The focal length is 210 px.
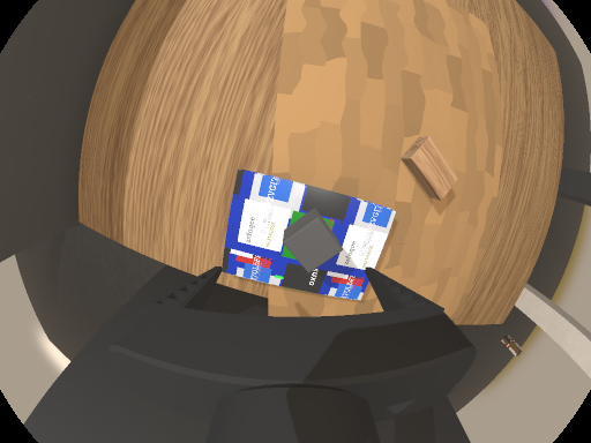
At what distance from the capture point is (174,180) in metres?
0.221

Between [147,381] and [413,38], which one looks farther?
[413,38]

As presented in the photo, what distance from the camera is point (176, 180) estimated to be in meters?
0.221

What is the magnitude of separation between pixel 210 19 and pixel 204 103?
0.127 meters

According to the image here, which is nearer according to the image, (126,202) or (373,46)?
(373,46)

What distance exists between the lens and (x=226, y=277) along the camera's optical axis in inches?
10.06

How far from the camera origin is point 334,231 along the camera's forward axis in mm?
222

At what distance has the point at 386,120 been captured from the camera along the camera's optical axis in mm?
204

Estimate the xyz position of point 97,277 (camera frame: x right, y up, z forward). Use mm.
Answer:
(-1623, -459, 1149)

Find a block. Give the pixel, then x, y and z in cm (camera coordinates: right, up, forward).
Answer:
[311,240], at (1.4, -1.7, 18.3)

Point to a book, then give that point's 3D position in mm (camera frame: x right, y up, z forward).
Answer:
(283, 208), at (-12, 14, 215)

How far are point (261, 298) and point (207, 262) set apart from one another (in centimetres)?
49.9

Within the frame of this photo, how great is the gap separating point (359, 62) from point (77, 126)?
421 mm

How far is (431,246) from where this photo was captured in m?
0.246

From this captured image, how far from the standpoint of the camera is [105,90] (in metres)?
0.179

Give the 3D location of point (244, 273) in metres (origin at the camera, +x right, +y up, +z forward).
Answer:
(-0.060, -0.061, 0.236)

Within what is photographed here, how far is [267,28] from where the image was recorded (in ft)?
0.566

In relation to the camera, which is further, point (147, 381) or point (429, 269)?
point (429, 269)

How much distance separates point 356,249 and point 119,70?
412 millimetres
